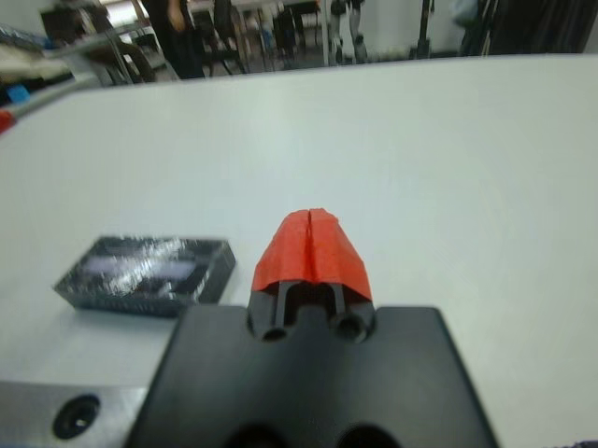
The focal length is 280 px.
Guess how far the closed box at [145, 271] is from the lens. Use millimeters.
186 millimetres

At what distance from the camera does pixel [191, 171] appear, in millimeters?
325 millimetres

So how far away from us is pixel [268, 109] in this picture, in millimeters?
446 millimetres

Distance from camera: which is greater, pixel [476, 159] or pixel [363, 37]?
pixel [363, 37]

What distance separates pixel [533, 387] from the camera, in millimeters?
127 millimetres

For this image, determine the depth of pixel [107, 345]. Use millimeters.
172 millimetres

